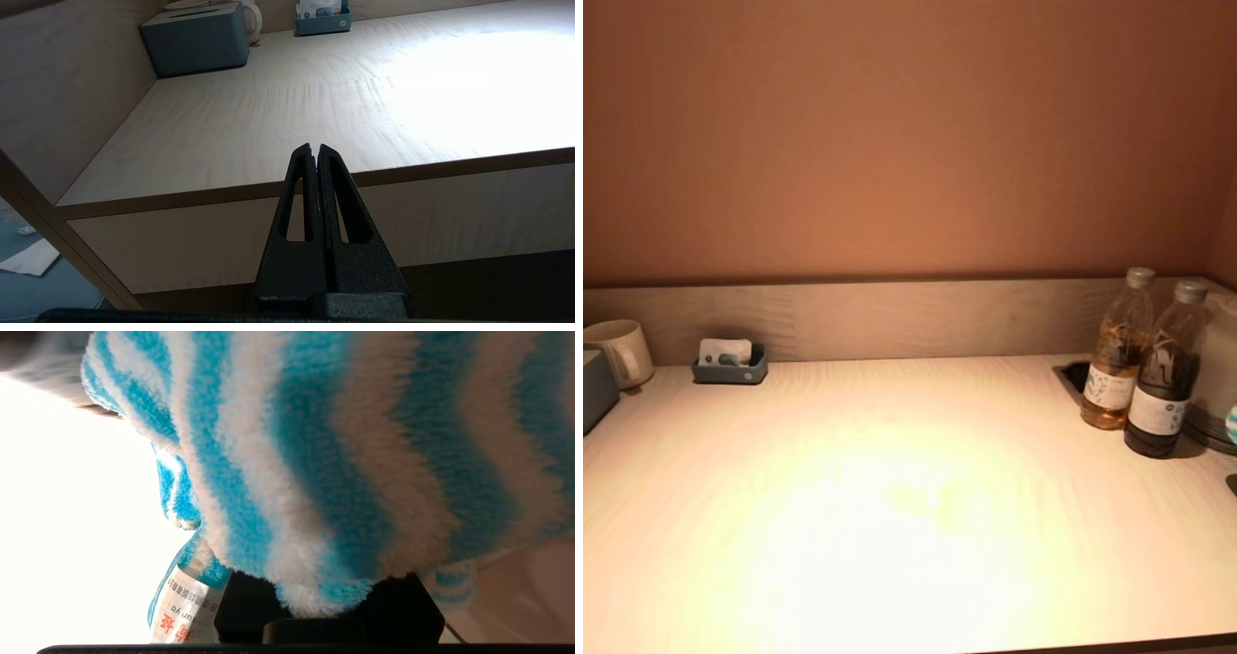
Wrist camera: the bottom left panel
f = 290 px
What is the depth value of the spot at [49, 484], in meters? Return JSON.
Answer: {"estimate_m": 0.258}
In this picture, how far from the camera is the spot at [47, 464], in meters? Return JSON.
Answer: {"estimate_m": 0.254}
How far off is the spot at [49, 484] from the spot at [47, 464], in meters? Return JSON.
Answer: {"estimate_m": 0.017}
